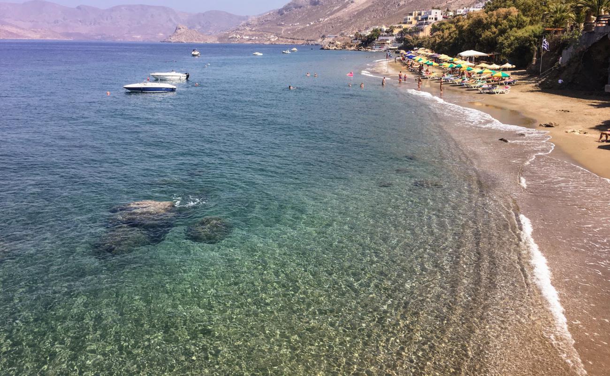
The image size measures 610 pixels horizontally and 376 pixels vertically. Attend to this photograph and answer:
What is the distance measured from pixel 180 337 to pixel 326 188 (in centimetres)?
1157

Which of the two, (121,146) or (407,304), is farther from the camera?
(121,146)

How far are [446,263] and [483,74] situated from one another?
51990mm

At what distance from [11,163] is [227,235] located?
17456 millimetres

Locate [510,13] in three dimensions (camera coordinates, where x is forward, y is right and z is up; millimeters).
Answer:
(68062, 36708, 31016)

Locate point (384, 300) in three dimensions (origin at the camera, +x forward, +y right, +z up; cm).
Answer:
(1148, 238, -337)

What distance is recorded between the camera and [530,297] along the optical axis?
11422 mm

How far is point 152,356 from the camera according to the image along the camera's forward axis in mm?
9500

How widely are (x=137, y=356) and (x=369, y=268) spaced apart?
7441 mm

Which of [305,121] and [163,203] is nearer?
[163,203]

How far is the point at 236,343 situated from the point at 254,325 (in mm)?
770

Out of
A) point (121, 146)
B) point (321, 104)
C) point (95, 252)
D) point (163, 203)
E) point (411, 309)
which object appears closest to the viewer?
point (411, 309)

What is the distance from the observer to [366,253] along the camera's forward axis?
1395 centimetres

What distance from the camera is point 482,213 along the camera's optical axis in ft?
54.7

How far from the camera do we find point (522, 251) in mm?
13703

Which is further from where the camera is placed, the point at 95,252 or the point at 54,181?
the point at 54,181

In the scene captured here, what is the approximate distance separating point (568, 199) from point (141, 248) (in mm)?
18562

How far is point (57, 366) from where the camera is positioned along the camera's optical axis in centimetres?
920

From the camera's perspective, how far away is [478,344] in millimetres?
9758

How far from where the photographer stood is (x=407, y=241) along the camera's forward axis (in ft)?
48.1

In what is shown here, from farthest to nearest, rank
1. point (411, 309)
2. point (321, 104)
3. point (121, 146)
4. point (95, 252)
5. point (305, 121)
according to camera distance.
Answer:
point (321, 104) > point (305, 121) > point (121, 146) > point (95, 252) > point (411, 309)

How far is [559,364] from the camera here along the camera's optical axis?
9.02 meters

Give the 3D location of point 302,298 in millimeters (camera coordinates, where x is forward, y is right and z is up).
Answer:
(11641, -64, -3357)
